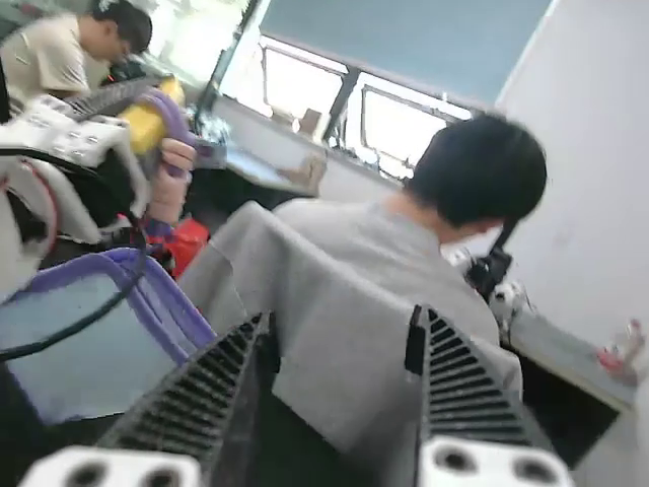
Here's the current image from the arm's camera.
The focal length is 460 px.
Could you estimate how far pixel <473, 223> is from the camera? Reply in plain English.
Close to 0.70 m.

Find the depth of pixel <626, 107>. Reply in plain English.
1.78 m from the camera.

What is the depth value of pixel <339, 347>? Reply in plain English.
The depth is 0.60 m.

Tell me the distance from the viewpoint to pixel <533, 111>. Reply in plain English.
Its depth is about 1.95 m.

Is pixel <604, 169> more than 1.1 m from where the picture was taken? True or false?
True

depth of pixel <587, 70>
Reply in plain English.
1.85 m.

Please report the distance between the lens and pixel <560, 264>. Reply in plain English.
Roughly 1.88 m from the viewpoint.

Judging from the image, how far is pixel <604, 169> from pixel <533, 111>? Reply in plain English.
Best guess: 0.37 m.

